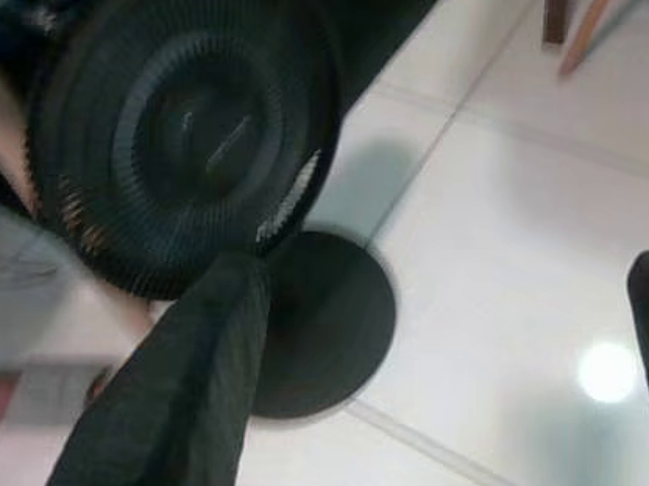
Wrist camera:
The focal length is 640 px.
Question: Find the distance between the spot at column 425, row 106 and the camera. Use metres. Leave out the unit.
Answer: 1.162

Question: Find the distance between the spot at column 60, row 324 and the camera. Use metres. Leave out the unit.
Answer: 1.028

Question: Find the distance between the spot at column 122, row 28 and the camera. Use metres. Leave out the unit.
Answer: 0.505

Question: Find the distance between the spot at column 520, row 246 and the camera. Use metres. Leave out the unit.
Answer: 0.952

